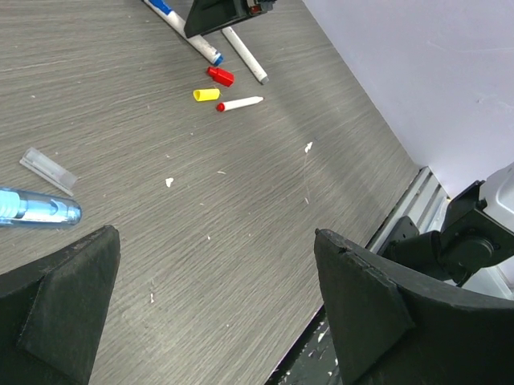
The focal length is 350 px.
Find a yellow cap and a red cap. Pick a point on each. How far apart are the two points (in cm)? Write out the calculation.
Yellow cap: at (204, 95), depth ~ 38.5 cm
Red cap: at (223, 76), depth ~ 41.3 cm
Gap in the image plane ~ 3.8 cm
Depth gap = 41.3 - 38.5 = 2.8 cm
Straight-line distance = sqrt(gap in the image plane**2 + depth gap**2) = sqrt(3.8**2 + 2.8**2) = 4.7 cm
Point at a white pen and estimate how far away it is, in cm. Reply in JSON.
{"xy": [233, 38], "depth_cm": 46.5}
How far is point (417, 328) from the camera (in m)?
0.07
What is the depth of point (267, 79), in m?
0.47
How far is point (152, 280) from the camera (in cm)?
27.3
